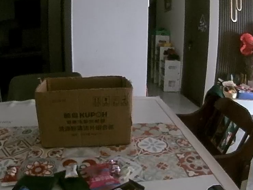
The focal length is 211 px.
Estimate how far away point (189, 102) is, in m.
3.36
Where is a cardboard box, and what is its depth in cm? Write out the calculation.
Position in the image: (84, 113)
Endpoints: (36, 112), (132, 110)
Apparent size = sqrt((132 - 36)**2 + (112 - 110)**2) = 96 px
True size ~ 22.9 cm
Distance from the camera = focal length * true size / apparent size = 211 * 22.9 / 96 = 50.3 cm
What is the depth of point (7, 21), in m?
1.53
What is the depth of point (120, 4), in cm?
144.7
